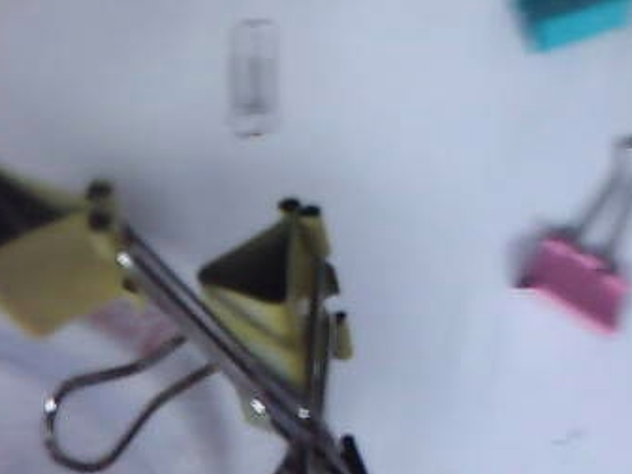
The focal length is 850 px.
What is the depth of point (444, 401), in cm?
21.7
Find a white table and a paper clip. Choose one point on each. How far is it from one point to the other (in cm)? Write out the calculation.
White table: pixel (422, 121), depth ≈ 21.5 cm
Paper clip: pixel (251, 70), depth ≈ 20.9 cm
Difference in the image plane ≈ 4.4 cm
Depth difference = 21.5 − 20.9 = 0.6 cm
Distance = √(difference in the image plane² + depth difference²) = √(4.4² + 0.6²) = 4.4 cm
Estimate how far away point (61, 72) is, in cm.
20.3
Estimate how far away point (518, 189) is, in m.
0.219
